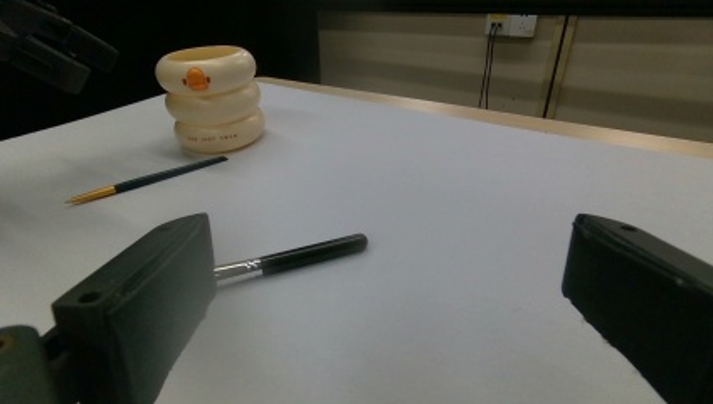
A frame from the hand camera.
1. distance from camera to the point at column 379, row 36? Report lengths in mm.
1556 mm from the camera.
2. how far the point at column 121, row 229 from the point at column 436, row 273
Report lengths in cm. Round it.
They're about 25 cm apart.
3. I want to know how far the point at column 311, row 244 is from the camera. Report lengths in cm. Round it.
The depth is 25 cm.
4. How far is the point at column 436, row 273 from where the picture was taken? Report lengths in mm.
Approximately 232 mm.
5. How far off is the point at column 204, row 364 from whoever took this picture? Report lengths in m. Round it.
It's roughly 0.19 m from the lens.
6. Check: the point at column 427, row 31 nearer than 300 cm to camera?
Yes.
